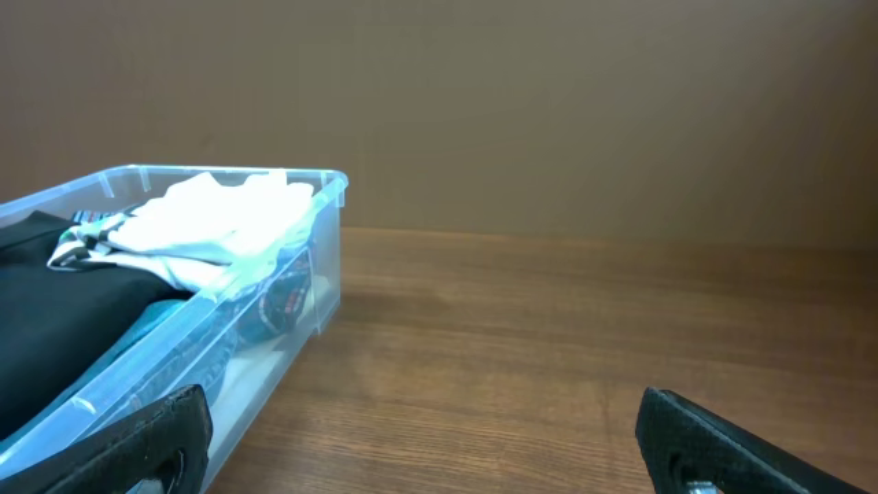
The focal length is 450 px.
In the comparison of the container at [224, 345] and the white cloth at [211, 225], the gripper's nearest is the container.
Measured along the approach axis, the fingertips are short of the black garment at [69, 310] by 14.7 cm.
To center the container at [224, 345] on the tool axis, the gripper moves 13.5 cm left and 10.3 cm down.
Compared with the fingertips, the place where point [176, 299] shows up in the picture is higher.
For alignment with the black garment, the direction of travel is left.
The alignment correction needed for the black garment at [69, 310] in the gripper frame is 21.7 cm left and 7.2 cm down.
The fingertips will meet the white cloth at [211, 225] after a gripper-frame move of 16.3 cm left, 4.9 cm down and 22.4 cm forward.
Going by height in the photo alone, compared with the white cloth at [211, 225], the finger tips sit lower.
